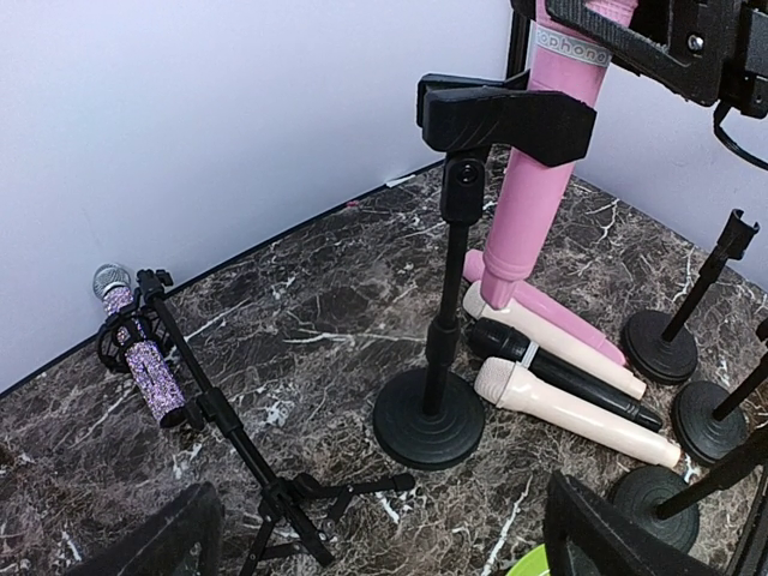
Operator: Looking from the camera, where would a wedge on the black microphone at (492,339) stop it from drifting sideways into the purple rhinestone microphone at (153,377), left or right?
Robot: left
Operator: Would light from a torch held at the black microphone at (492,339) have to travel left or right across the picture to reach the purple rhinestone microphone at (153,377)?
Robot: left
